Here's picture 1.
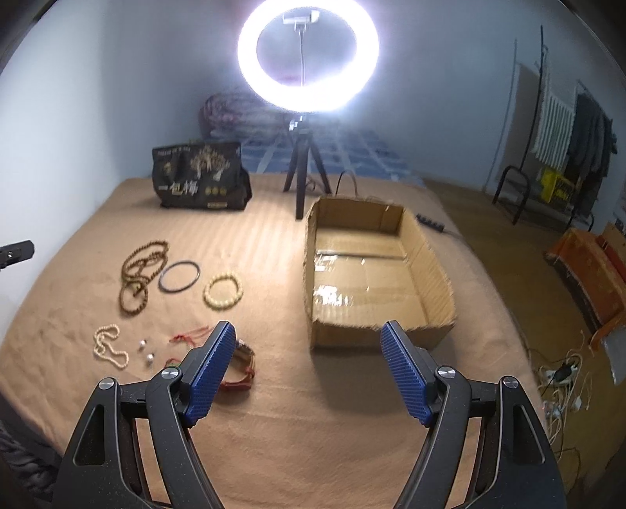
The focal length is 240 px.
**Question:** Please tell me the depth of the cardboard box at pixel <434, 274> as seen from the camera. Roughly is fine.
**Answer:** 292 mm or so.

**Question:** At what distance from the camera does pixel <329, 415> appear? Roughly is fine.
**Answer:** Depth: 204 mm.

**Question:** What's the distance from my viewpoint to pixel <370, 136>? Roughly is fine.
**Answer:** Its depth is about 1269 mm.

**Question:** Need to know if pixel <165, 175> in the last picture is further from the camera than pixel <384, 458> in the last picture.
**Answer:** Yes

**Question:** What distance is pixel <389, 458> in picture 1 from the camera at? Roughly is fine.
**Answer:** Somewhere near 165 mm.

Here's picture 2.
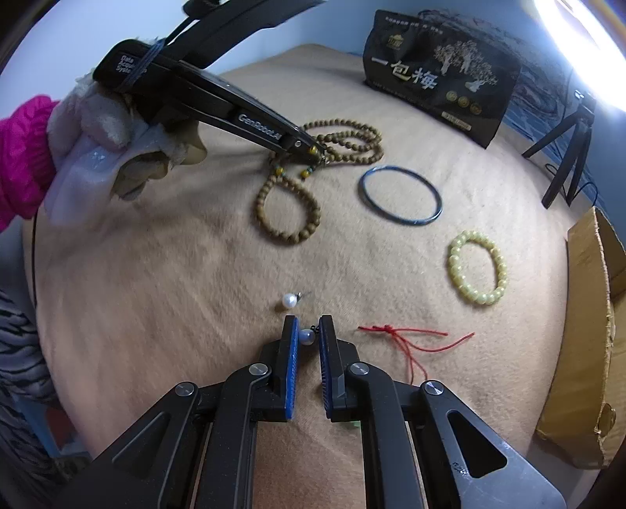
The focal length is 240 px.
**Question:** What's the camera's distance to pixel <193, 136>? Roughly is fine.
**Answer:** Its depth is about 122 mm.

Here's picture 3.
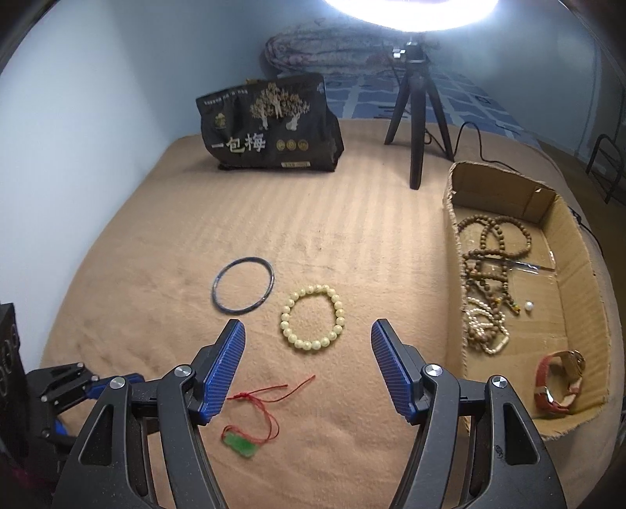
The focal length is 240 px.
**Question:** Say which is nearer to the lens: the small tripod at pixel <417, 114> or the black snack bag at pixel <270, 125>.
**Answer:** It's the small tripod.

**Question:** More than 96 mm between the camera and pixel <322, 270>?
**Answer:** Yes

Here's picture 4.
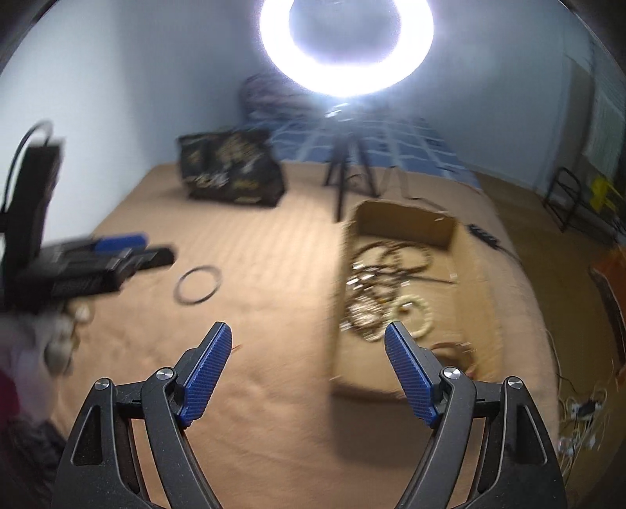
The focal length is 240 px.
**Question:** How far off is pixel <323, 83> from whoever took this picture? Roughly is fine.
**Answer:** I'd say 305 mm.

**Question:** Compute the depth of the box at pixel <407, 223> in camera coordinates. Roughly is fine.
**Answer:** Looks like 343 mm.

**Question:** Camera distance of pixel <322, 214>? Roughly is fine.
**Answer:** The depth is 427 mm.

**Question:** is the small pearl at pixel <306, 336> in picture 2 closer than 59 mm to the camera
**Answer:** No

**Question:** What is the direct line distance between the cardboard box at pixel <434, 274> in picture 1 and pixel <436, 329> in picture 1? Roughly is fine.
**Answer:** It's about 99 mm.

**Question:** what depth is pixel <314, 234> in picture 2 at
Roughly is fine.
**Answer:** I'd estimate 160 mm.

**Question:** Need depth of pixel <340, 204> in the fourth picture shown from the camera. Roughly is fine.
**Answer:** That's 410 mm.

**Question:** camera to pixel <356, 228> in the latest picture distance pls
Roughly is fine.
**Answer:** About 357 mm.

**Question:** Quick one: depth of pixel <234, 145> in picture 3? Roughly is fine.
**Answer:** Around 354 mm.

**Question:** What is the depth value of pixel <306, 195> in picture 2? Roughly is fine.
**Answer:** Pixel <306, 195> in picture 2 sits about 175 mm away.

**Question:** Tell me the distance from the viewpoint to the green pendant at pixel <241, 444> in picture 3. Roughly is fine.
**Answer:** 148 mm, roughly.

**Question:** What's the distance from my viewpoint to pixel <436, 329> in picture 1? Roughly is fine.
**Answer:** Maybe 217 mm.

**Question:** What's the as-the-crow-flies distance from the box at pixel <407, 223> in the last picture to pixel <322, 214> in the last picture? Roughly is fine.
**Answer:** roughly 153 mm

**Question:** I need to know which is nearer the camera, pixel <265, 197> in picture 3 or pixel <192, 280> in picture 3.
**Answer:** That's pixel <192, 280> in picture 3.

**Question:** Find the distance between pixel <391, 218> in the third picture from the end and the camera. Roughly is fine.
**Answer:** Roughly 166 mm.

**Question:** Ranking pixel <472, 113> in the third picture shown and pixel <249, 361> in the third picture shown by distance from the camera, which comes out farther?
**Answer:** Pixel <472, 113> in the third picture shown is deeper.

